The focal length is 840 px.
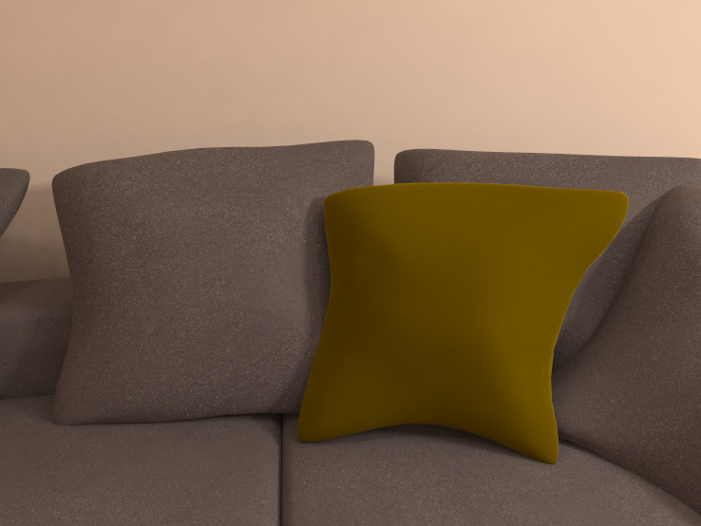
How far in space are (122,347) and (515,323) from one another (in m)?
0.86

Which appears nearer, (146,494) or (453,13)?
(146,494)

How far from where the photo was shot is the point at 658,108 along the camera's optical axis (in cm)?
249

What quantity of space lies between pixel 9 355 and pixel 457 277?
45.9 inches

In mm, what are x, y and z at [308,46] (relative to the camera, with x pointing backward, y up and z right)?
(-2358, 608, -118)

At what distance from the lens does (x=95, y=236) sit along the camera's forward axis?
1.90m

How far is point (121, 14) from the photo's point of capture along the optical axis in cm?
230

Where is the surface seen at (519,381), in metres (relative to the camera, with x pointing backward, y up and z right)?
(-1.59, -0.22, 0.32)

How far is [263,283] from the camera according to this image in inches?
71.8

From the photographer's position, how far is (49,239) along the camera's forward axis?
2.48 meters

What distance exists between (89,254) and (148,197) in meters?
0.19

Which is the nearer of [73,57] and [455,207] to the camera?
[455,207]

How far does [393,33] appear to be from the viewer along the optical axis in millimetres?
2364

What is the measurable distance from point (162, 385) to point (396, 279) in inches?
22.8

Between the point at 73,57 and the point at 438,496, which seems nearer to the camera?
the point at 438,496

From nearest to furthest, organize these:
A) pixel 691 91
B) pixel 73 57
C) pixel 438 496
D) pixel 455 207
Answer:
pixel 438 496 < pixel 455 207 < pixel 73 57 < pixel 691 91

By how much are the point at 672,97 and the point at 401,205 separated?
1171 mm

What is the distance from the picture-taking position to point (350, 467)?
65.5 inches

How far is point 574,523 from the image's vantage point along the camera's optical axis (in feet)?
4.71

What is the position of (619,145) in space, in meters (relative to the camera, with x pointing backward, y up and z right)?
(-2.52, 0.35, 0.81)

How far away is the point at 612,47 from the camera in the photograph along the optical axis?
2.42 meters

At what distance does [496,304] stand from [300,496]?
52cm

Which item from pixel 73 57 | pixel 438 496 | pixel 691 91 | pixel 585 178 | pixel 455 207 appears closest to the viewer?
pixel 438 496
